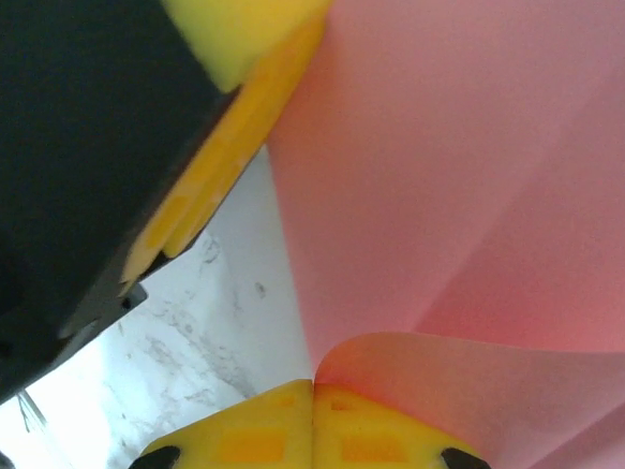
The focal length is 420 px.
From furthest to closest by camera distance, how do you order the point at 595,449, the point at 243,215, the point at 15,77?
the point at 243,215
the point at 595,449
the point at 15,77

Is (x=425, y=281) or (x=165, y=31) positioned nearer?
(x=165, y=31)

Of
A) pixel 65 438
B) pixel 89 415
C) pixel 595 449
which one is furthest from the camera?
pixel 65 438

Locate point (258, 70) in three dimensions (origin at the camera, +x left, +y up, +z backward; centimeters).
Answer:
(0.7, 2.0, -5.3)

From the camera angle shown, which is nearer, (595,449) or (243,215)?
(595,449)

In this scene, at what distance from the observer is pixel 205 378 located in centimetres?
17.2

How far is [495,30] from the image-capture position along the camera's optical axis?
0.227ft

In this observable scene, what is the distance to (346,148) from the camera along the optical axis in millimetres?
95

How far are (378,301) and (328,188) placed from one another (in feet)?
0.096

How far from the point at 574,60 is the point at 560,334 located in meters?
0.045

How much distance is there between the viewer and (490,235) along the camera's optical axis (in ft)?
0.254

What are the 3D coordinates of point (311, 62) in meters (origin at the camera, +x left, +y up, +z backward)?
(0.000, 0.039, -0.096)

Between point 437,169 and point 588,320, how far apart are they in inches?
1.44

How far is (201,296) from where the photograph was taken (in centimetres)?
15.8

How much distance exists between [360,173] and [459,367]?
0.045 meters

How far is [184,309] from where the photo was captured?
0.554 feet

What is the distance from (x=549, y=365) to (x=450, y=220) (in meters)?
0.031

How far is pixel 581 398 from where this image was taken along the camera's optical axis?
64 millimetres

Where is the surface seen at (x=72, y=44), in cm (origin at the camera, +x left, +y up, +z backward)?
(2.7, 2.1, -4.7)

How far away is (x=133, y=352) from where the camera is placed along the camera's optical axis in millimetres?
222

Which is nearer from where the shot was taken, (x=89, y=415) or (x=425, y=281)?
(x=425, y=281)

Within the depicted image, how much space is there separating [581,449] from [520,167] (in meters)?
0.050

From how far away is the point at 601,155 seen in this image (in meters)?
0.063
